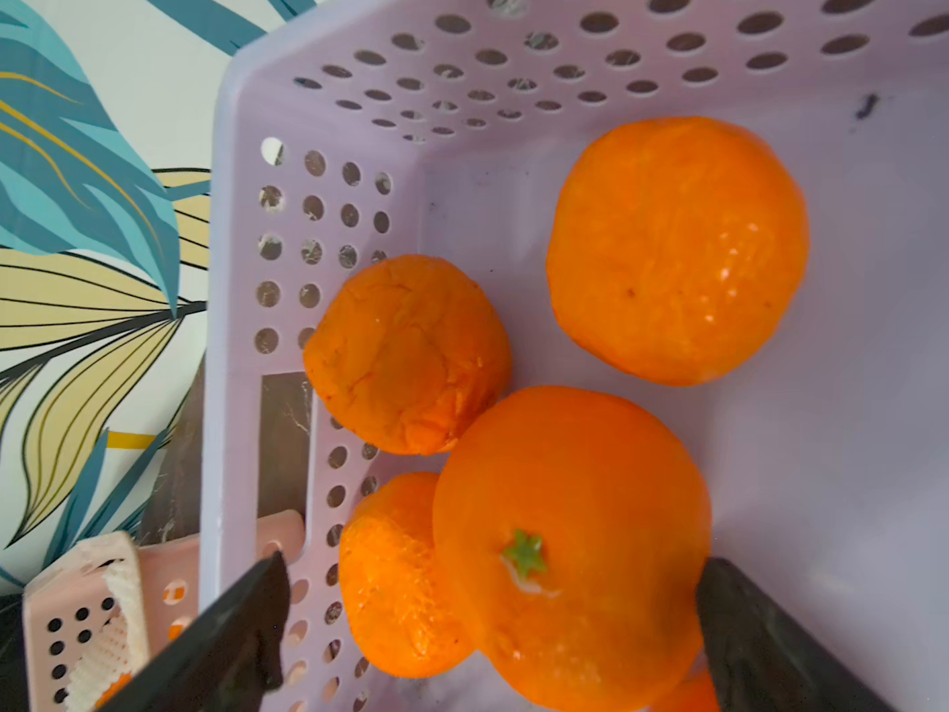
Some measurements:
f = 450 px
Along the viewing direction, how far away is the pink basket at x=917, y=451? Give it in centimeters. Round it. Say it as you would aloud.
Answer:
eleven centimetres
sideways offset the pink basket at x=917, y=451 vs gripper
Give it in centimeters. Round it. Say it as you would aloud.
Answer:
right ten centimetres
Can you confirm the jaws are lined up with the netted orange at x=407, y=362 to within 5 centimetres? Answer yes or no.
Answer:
yes
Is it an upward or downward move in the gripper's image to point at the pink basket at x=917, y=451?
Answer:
up
